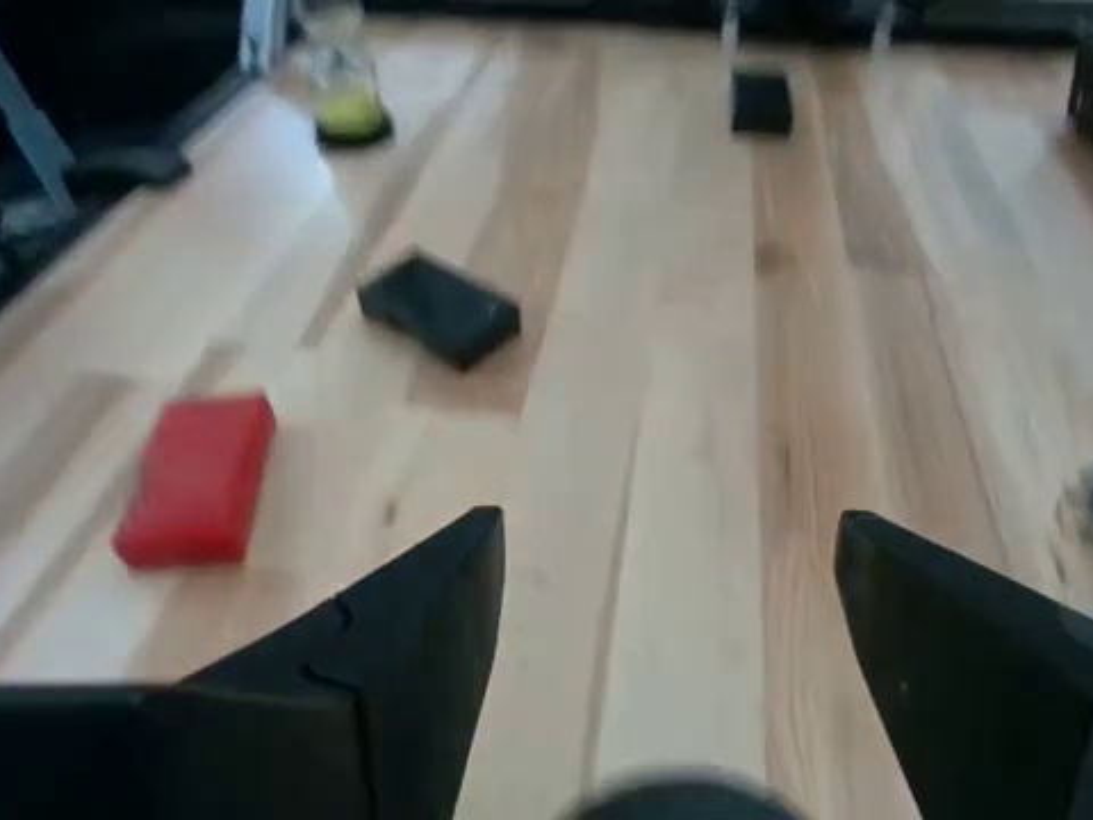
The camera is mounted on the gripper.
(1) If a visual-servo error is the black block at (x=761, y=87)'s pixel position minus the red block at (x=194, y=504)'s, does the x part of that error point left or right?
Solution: right
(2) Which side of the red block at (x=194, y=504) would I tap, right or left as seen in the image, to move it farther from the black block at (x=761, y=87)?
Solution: right
